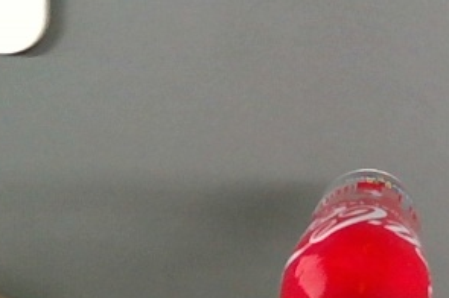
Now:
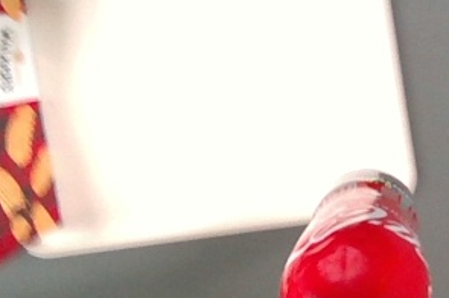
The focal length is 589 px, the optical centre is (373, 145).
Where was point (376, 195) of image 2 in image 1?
moved
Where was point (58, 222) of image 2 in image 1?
out of view
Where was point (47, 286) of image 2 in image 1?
out of view
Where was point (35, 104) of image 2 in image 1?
out of view
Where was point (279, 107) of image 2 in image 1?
out of view
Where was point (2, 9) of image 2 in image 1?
out of view
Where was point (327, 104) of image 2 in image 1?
out of view
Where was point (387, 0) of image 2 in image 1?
out of view
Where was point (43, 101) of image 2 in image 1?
out of view
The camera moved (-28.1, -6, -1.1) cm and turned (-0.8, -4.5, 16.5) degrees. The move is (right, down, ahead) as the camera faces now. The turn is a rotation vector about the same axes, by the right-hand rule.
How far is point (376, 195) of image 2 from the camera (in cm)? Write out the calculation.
In image 1: it moved, so can't triangulate
Depth by eye ≈ 21.2 cm
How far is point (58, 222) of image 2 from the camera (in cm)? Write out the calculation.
In image 1: out of view, so can't triangulate
Depth by eye ≈ 51.3 cm
